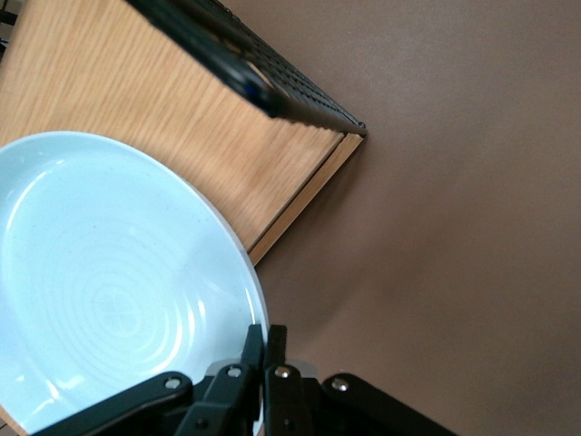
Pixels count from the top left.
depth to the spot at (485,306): 11.6 inches
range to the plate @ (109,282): 7.4 inches
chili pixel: not in this picture
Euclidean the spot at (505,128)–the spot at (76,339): 12.8 inches
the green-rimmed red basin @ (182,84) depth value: green-rimmed red basin not found
